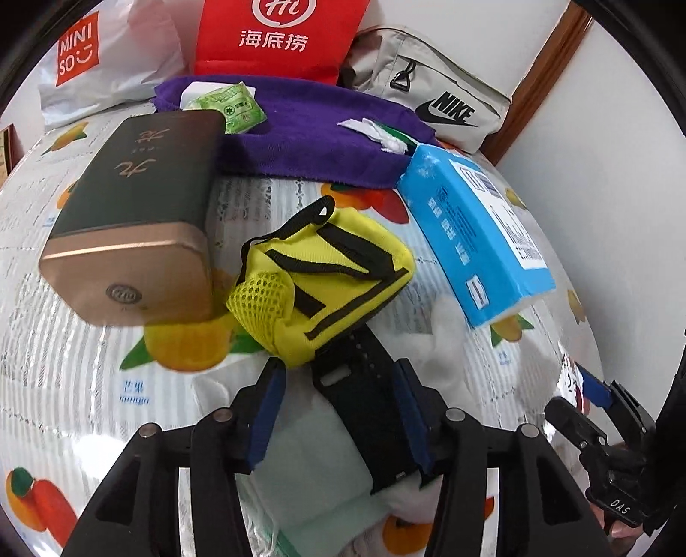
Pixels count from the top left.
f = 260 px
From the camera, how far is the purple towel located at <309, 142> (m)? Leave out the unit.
0.174

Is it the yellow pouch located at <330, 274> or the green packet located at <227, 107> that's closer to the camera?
yellow pouch

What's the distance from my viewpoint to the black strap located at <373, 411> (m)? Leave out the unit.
0.115

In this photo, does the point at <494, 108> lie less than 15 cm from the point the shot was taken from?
No.

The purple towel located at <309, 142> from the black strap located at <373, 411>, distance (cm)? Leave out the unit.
18.6

